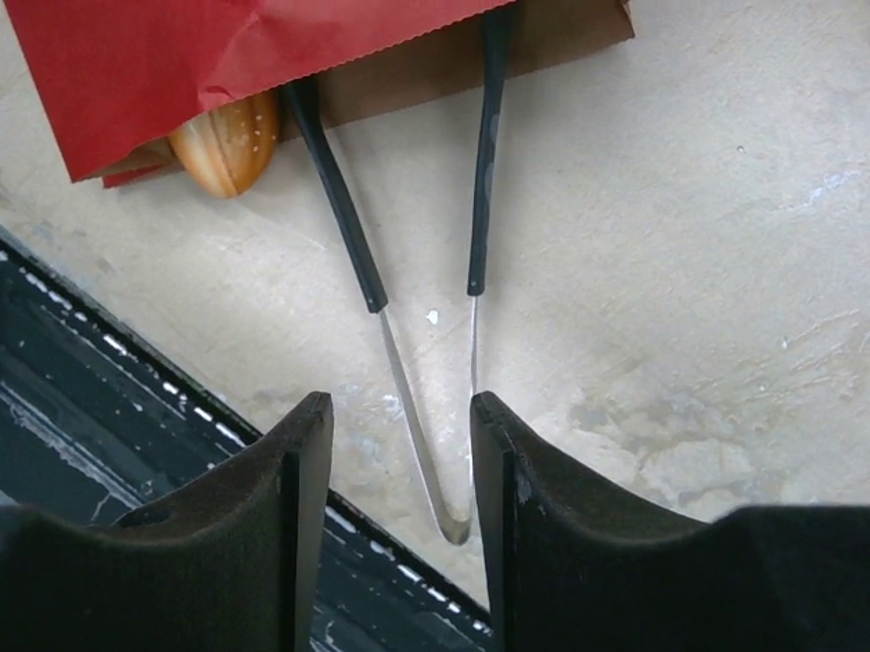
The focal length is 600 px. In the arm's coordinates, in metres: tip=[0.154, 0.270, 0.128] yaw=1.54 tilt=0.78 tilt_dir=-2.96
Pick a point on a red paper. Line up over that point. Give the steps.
Red paper: at (140, 62)
Spot straight below the gripper: (457, 339)
Offset right in the picture ≈ -0.102 m
Offset up in the picture ≈ 0.103 m
Picture right, in the arm's axes = (cos(yaw), sin(yaw)) = (cos(1.54), sin(1.54)) = (0.031, 1.000)
Picture up, in the arm's axes = (-sin(yaw), cos(yaw)) = (-1.000, 0.031)
Move = offset right * picture right + offset up * picture up = -0.102 * (0.031, 1.000) + 0.103 * (-1.000, 0.031) = (-0.106, -0.099) m
Target = tip + move = (0.154, 0.270) + (-0.106, -0.099) = (0.048, 0.171) m
Length of the move = sqrt((-0.106)^2 + (-0.099)^2) = 0.145 m
Lined up before moving (within 0.02 m)? 0.145 >= 0.02, so no
